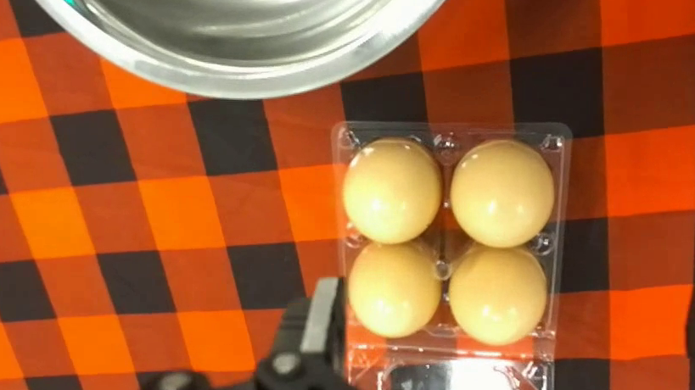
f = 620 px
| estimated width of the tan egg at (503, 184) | 1.7 inches |
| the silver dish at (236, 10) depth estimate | 10.3 inches |
